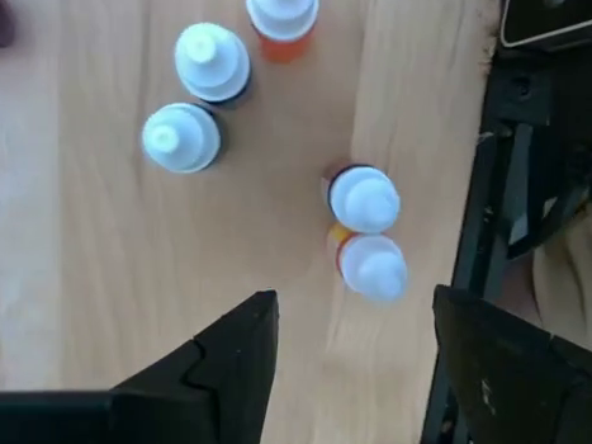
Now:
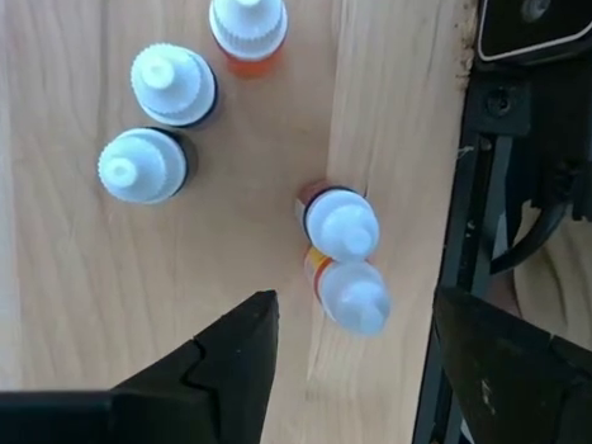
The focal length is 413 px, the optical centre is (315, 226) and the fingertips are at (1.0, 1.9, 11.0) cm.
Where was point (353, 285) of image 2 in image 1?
[373, 255]
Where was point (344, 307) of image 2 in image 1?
[364, 277]
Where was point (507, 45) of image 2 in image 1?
[529, 31]
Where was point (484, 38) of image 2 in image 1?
[507, 25]
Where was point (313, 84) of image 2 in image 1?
[341, 68]
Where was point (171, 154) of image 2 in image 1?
[208, 126]
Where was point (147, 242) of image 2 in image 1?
[180, 214]
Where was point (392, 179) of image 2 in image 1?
[413, 159]
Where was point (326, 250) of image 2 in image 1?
[348, 222]
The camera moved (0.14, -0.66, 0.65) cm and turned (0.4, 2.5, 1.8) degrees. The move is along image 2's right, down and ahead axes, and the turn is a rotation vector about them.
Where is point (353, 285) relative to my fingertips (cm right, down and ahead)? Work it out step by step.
Match in image 1: (373, 255)
Lens distortion: small
Corrected for the turn = (373, 255) rotated by (-0.4, -2.5, -1.8) degrees = (356, 256)
Parallax in y = 256 - 285 = -29 px
Pixels from centre = 256 - 226 = 30 px
Depth = (focal length * move down - pixels from centre * move ahead) / parallax = (413 * (-0.66) - 30 * 0.65) / (-29) = (-272.58 - 19.5) / (-29) = -292.08 / (-29) = 10.1 cm
Right of the camera = (x - centre x) * depth / focal length = (353 - 315) * 10.1 / 413 = 0.9 cm
Down from the camera = (y - centre y) * depth / focal length = (285 - 226) * 10.1 / 413 = 1.4 cm
From the fingertips = (right, down, depth) - fingertips = (0.9, 1.4, 10.1) - (1.0, 1.9, 11.0) = (-0.1, -0.5, -0.9) cm
Between the fingers? yes
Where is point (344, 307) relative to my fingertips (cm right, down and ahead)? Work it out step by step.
Match in image 1: (364, 277)
Lens distortion: small
Corrected for the turn = (364, 277) rotated by (-0.4, -2.5, -1.8) degrees = (347, 278)
Parallax in y = 278 - 307 = -29 px
Pixels from centre = 278 - 226 = 52 px
Depth = (focal length * move down - pixels from centre * move ahead) / parallax = (413 * (-0.66) - 52 * 0.65) / (-29) = (-272.58 - 33.8) / (-29) = -306.38 / (-29) = 10.6 cm
Right of the camera = (x - centre x) * depth / focal length = (344 - 315) * 10.6 / 413 = 0.7 cm
Down from the camera = (y - centre y) * depth / focal length = (307 - 226) * 10.6 / 413 = 2.1 cm
From the fingertips = (right, down, depth) - fingertips = (0.7, 2.1, 10.6) - (1.0, 1.9, 11.0) = (-0.3, 0.2, -0.4) cm
Between the fingers? yes
